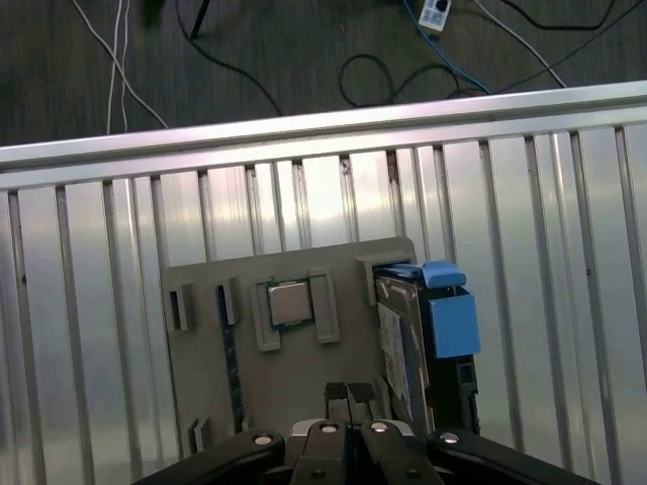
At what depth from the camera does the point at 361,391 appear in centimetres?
14.9

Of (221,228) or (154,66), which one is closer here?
(221,228)

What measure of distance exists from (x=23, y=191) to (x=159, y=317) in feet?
0.51

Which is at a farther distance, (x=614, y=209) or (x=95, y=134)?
(x=95, y=134)

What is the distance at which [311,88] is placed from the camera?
3.901 ft

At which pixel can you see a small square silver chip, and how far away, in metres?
[290, 304], 0.317 metres

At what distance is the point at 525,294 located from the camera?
1.114 feet

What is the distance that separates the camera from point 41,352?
33.1 cm

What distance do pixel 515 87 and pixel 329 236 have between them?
44.97 inches

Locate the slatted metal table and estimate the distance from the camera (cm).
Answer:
(102, 304), 33.3 cm

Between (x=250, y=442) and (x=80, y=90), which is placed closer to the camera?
(x=250, y=442)

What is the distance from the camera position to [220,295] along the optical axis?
11.99 inches

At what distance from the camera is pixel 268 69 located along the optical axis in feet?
3.89

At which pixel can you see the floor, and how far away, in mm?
(302, 61), 1188 mm

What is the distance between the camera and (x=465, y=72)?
1199 millimetres

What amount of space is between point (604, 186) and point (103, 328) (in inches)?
17.44

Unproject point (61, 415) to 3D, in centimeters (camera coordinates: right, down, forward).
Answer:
(-21.7, 14.1, 33.0)

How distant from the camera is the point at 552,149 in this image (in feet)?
1.13

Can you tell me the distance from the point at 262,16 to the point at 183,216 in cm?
107.8

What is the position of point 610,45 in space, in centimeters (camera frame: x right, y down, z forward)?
(88.7, -61.8, 121.9)
